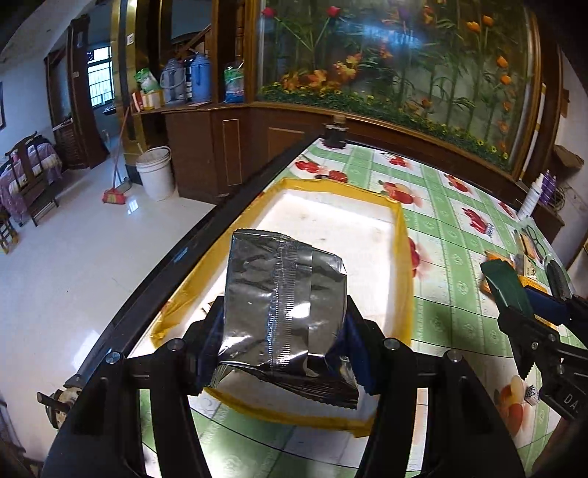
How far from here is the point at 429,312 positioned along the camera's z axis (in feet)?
0.693

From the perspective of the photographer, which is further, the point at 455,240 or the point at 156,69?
the point at 156,69

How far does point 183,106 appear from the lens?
120.9 cm

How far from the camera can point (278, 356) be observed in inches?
3.45

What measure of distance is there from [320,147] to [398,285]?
0.451 m

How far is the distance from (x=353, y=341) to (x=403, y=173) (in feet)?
1.723

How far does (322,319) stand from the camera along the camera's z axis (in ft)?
0.322

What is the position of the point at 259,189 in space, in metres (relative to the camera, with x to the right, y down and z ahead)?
(-0.038, -0.084, 0.362)

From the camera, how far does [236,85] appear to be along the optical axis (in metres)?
1.158

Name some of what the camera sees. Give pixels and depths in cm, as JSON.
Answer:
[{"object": "silver foil snack packet", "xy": [283, 293], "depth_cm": 10.6}]

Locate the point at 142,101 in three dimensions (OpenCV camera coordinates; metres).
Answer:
(-1.112, -1.107, 1.284)

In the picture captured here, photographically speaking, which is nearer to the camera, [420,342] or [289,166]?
[420,342]

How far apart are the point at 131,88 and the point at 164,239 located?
52.86 inches

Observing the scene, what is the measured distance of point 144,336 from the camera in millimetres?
171

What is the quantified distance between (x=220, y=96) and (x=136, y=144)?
98.5 cm

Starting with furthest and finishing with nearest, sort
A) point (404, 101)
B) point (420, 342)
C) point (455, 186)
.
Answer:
point (404, 101) > point (455, 186) > point (420, 342)

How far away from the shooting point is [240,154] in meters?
1.444

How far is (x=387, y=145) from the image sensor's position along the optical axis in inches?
43.37
